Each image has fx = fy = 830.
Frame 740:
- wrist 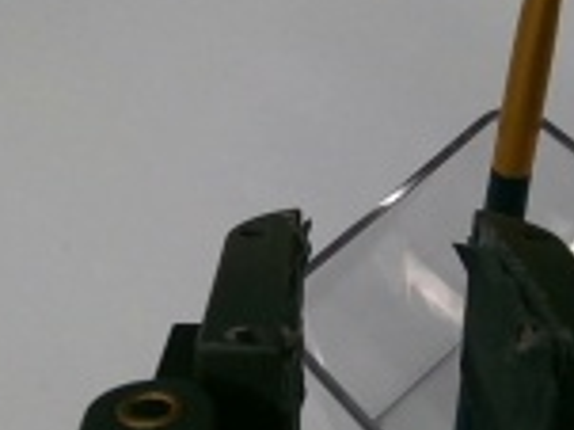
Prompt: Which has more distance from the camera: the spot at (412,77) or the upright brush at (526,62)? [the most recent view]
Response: The spot at (412,77)

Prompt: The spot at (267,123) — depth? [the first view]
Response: 0.28 metres

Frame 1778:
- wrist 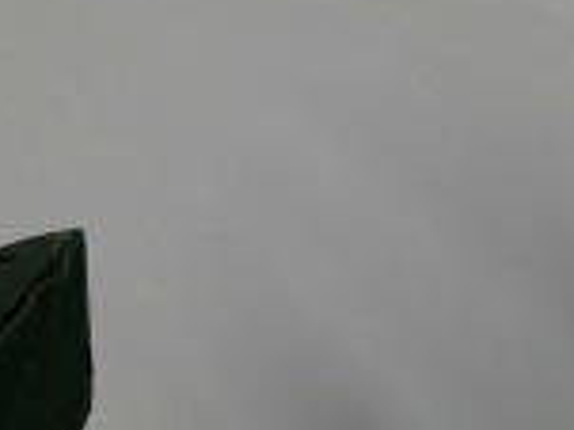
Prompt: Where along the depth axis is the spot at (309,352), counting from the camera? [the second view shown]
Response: 0.17 metres

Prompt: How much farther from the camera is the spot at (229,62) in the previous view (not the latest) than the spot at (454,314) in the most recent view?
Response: 0.13 metres

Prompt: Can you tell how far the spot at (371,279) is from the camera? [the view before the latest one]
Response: 0.25 metres

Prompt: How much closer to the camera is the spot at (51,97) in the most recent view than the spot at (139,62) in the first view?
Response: 0.07 metres

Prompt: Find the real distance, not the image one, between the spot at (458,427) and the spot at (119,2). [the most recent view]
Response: 0.17 metres

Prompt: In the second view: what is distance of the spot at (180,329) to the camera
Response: 0.18 metres

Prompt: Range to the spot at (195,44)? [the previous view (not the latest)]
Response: 0.31 metres

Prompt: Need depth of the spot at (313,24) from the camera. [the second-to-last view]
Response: 0.30 metres

